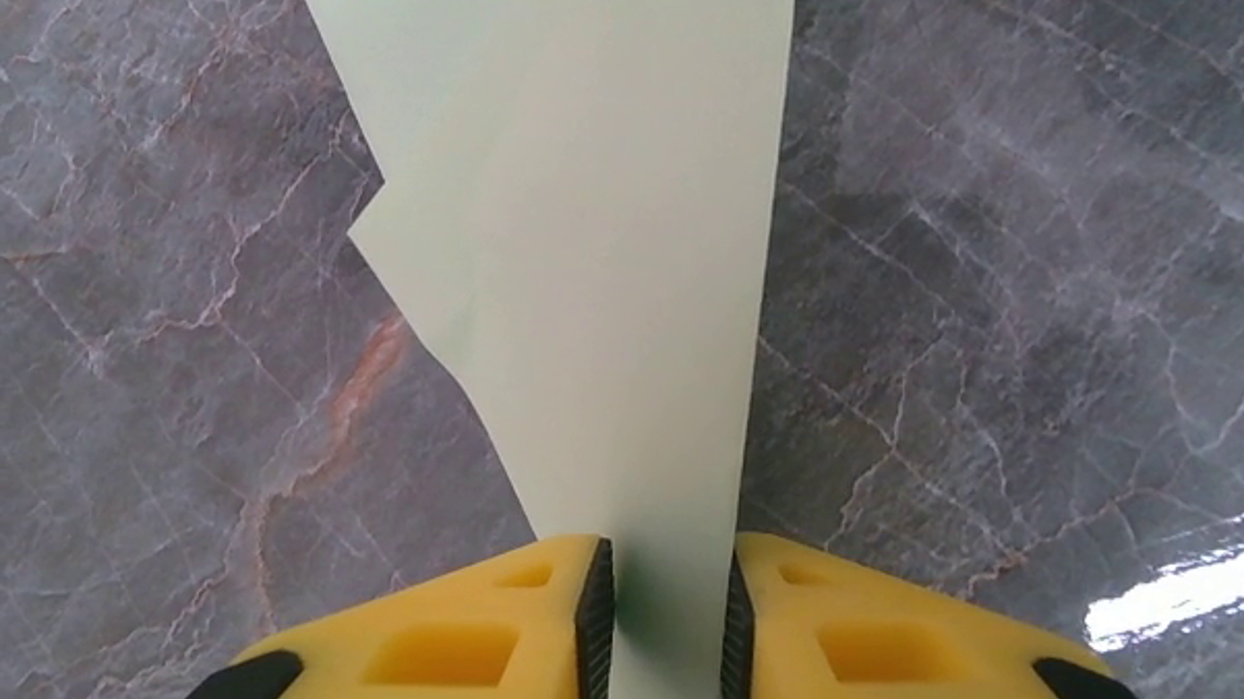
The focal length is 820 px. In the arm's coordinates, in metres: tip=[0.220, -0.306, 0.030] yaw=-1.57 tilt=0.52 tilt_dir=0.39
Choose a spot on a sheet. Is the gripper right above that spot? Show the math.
Sheet: at (603, 187)
Going straight down, the gripper lands at: (681, 544)
Gap right in the picture ≈ -0.012 m
Gap up in the picture ≈ 0.047 m
Picture right, in the arm's axes = (cos(yaw), sin(yaw)) = (cos(-1.57), sin(-1.57)) = (0.001, -1.000)
Picture up, in the arm's axes = (-sin(yaw), cos(yaw)) = (1.000, 0.001)
Move = gap right × picture right + gap up × picture up = -0.012 × (0.001, -1.000) + 0.047 × (1.000, 0.001) = (0.047, 0.012) m
Target = tip + move = (0.220, -0.306) + (0.047, 0.012) = (0.267, -0.294) m
Distance to move = √(0.047² + 0.012²) = 0.049 m
Lined up (within 0.02 m)? 0.049 ≥ 0.02, so no
